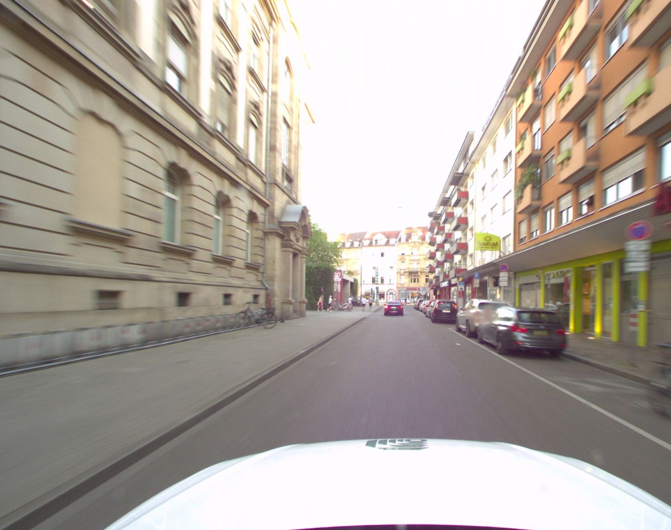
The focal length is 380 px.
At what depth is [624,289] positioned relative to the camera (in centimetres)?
1180

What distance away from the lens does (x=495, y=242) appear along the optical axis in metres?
23.1

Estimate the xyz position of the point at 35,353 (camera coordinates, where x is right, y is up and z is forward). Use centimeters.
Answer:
(-525, -161, 746)

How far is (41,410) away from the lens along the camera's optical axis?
5.19 meters

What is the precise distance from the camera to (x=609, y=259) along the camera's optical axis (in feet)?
41.4

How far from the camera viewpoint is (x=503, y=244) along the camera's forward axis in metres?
27.1

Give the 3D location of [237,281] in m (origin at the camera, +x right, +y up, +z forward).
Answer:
(-4.42, -0.81, 18.48)

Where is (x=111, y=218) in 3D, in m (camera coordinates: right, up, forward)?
(-5.81, 1.15, 11.14)

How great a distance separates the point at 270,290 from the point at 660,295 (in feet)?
59.0

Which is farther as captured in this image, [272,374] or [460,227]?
[460,227]

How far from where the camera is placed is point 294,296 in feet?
86.1

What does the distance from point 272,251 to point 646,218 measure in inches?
694

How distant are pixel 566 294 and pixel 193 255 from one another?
698 inches

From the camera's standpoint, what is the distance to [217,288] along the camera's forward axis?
16075 mm

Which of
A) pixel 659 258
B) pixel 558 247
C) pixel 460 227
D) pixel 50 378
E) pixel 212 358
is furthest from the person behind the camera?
pixel 460 227

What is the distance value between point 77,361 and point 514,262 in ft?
65.3

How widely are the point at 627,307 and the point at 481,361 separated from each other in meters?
7.50

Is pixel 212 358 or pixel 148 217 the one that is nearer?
pixel 212 358

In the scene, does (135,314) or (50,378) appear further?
(135,314)

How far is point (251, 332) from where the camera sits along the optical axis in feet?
50.8

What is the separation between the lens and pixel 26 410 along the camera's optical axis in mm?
5123

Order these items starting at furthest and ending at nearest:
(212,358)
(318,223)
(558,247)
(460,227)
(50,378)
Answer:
(318,223), (460,227), (558,247), (212,358), (50,378)

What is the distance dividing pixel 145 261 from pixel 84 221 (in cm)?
225
